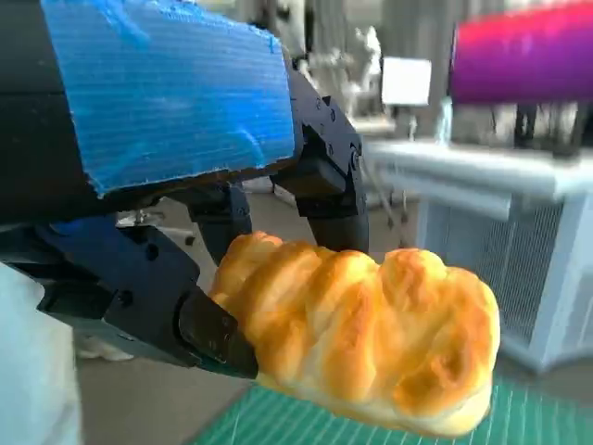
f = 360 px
Estimate the camera's range to the surface at x=576, y=410. Give it in mm. Answer in JSON. -> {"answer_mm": 267}
what is distance of the surface at x=500, y=384 to the camera
Give it in mm. Answer in JSON. -> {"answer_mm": 292}
What depth does the camera see the surface at x=239, y=397 at in mm? Answer in JSON. -> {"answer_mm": 276}
How far does the camera sit from the surface at x=576, y=415 in mm? Answer in JSON. -> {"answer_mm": 262}
Give me the depth of the surface at x=287, y=404. Give it in mm. Answer in JSON. -> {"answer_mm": 269}
Is the surface at x=511, y=256 more in the foreground than the surface at x=587, y=241? Answer in JSON. -> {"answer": false}
